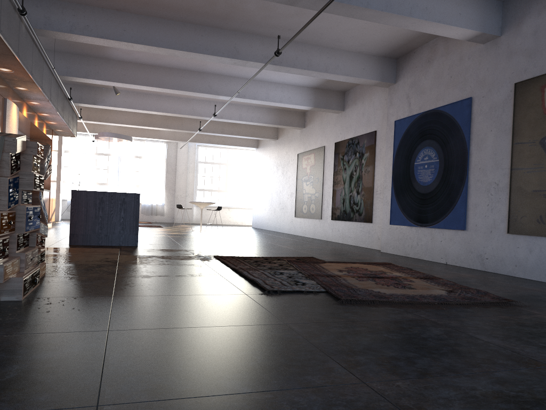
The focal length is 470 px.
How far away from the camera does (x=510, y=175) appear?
21.8ft

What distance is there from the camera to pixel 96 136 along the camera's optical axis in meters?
14.0

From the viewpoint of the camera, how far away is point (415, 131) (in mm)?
8917

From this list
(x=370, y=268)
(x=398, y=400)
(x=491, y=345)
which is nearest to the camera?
(x=398, y=400)

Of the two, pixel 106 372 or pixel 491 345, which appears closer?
pixel 106 372

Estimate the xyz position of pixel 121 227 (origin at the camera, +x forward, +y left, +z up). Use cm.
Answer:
(850, 308, -22)

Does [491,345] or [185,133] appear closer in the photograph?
[491,345]

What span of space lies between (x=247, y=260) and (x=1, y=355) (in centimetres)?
468

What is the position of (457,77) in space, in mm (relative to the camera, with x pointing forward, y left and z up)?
(7830, -2728, 2289)

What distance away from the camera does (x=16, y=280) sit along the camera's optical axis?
11.4 ft

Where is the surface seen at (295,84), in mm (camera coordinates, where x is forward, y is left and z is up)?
(11879, -48, 3298)

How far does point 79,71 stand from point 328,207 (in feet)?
22.9

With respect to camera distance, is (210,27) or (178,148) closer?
(210,27)

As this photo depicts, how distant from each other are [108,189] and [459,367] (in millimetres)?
21114

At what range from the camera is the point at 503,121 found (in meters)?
6.84

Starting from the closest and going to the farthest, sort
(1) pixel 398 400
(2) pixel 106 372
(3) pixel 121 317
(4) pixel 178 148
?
(1) pixel 398 400 → (2) pixel 106 372 → (3) pixel 121 317 → (4) pixel 178 148

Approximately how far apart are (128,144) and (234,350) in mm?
20633

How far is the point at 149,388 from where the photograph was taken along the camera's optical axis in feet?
6.31

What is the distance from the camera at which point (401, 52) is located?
30.3ft

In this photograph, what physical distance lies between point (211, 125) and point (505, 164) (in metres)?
12.2

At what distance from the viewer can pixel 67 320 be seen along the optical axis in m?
2.98

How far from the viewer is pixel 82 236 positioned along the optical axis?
8.29m

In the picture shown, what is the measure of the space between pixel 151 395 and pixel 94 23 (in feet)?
24.8
